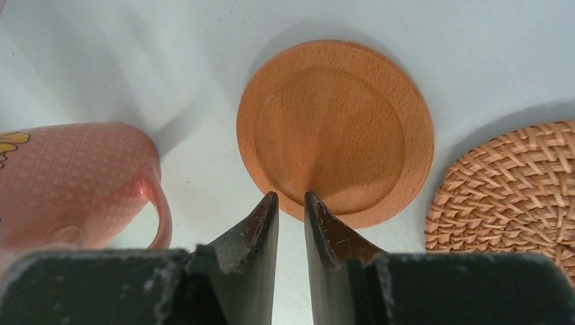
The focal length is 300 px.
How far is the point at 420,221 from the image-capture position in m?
0.139

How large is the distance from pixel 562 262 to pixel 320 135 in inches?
4.27

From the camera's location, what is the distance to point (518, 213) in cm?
11.7

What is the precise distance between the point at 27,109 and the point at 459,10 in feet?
0.949

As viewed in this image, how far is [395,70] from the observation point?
0.111 meters

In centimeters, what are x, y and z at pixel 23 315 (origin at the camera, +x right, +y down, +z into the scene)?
(-2.7, 1.6, 3.1)

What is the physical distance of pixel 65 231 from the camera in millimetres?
130

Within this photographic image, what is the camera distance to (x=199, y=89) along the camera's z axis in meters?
0.160

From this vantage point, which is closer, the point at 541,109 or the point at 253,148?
the point at 541,109

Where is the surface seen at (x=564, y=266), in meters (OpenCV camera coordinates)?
(0.109, 0.041, 0.117)

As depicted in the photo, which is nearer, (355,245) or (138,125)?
(355,245)

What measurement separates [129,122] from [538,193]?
0.697 ft

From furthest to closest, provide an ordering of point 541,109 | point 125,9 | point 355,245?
point 125,9, point 541,109, point 355,245

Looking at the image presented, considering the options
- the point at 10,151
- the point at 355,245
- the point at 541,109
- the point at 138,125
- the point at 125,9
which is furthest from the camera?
the point at 138,125

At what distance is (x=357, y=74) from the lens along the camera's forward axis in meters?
0.117

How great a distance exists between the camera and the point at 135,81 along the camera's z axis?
0.577ft

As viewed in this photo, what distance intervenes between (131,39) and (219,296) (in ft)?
0.540

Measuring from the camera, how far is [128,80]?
0.582ft

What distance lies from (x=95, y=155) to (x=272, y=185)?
0.090 metres

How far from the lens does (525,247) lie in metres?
0.119

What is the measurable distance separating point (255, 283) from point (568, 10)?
0.122 meters

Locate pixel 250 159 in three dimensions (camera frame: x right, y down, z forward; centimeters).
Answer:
(-1.9, -0.2, 15.8)

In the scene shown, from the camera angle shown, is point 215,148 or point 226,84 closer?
point 226,84
